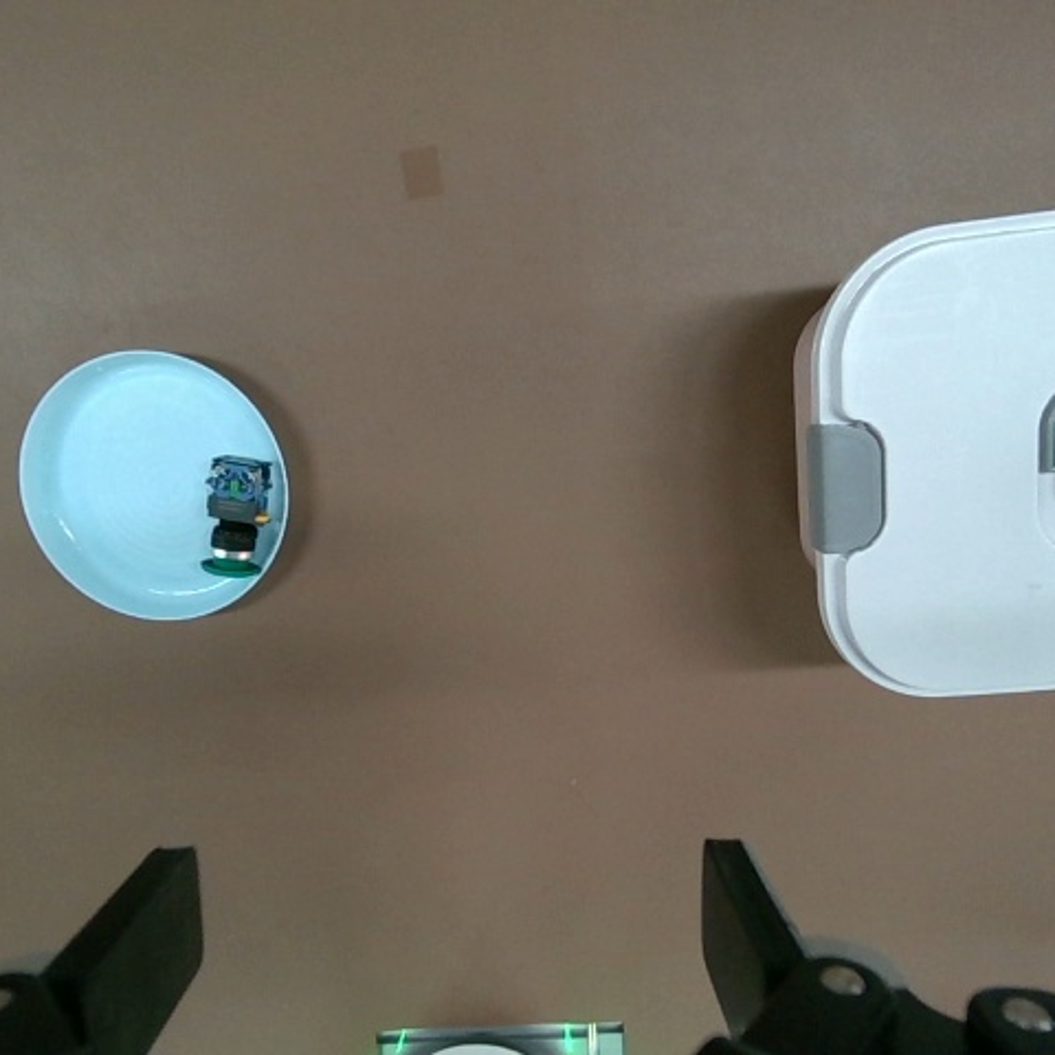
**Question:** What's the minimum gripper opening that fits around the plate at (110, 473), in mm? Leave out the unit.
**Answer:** 186

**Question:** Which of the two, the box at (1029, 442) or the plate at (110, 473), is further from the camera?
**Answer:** plate

